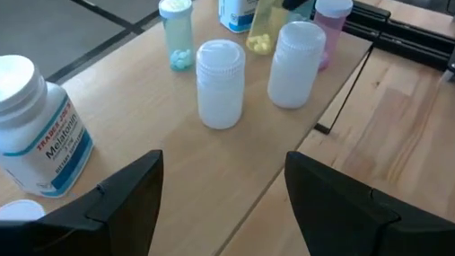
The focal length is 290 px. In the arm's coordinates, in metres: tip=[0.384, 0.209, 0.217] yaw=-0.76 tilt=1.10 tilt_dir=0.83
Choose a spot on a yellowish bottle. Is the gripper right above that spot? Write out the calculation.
Yellowish bottle: pixel (266, 12)
Going straight down, the gripper lands at: (227, 241)
Offset right in the image: about 0.035 m
Offset up in the image: about 0.140 m
Image right, in the arm's axes = (cos(yaw), sin(yaw)) = (cos(-0.76), sin(-0.76)) = (0.725, -0.689)
Image up, in the arm's axes = (-sin(yaw), cos(yaw)) = (0.689, 0.725)
Move = offset right * image right + offset up * image up = 0.035 * (0.725, -0.689) + 0.140 * (0.689, 0.725) = (0.122, 0.077) m
New position = tip + move = (0.384, 0.209) + (0.122, 0.077) = (0.506, 0.286) m
Distance to move = sqrt(0.122^2 + 0.077^2) = 0.144 m
Lined up (within 0.02 m)? 0.144 >= 0.02, so no
